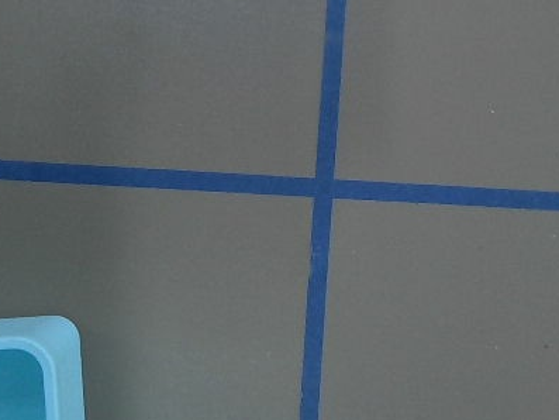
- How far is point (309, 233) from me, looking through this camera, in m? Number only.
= 0.346
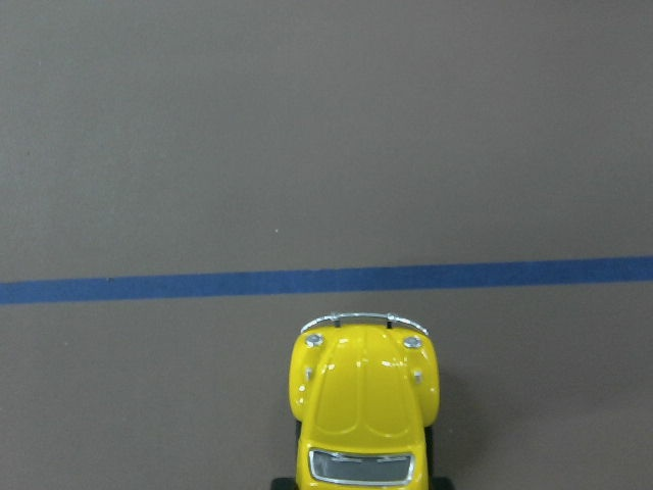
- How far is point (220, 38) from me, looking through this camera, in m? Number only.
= 0.238
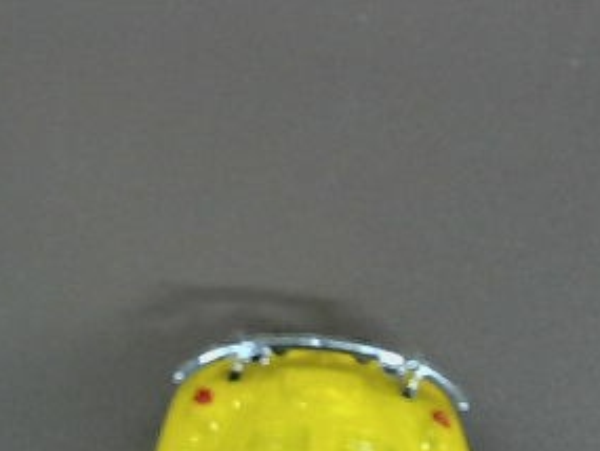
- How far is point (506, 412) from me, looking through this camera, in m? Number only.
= 0.158
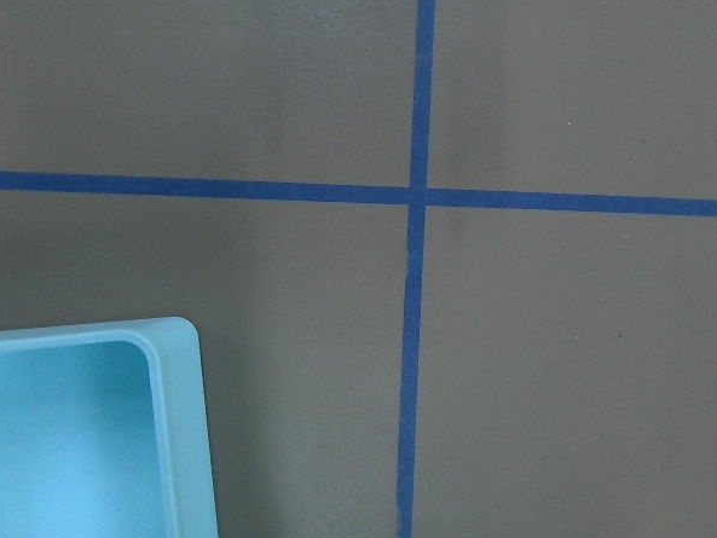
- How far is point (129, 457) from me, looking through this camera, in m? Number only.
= 0.319
